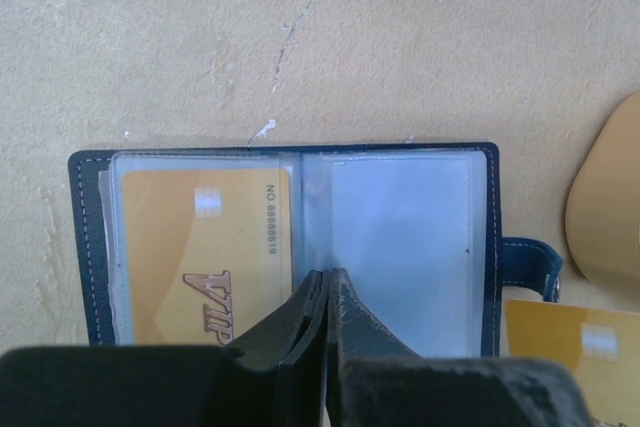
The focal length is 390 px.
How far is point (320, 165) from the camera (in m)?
0.142
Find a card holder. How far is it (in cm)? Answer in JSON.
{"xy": [396, 214], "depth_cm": 14.6}
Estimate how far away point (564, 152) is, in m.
0.173
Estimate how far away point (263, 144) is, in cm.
14.6
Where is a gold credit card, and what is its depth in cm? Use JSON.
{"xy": [205, 216], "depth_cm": 13.2}
